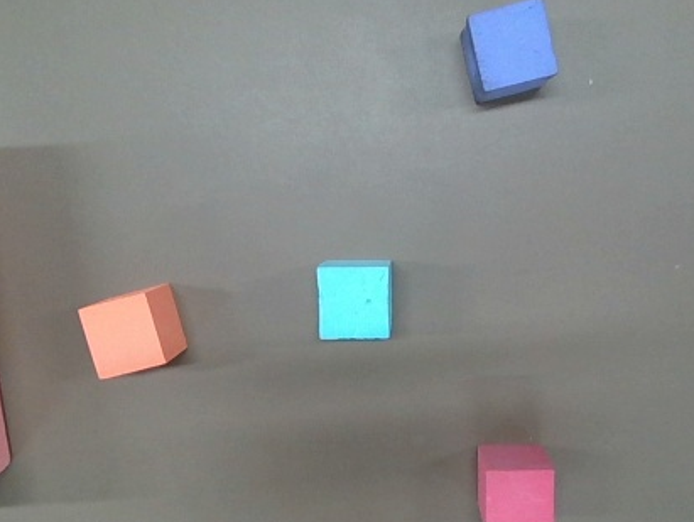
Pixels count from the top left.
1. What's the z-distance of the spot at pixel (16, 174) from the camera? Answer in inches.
23.8 in
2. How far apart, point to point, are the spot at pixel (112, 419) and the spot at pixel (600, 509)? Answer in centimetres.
46.8 cm
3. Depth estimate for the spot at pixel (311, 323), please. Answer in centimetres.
59.6 cm
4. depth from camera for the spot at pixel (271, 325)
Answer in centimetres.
59.9 cm
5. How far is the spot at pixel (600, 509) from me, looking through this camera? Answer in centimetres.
59.1 cm
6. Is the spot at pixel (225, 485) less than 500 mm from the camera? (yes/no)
no
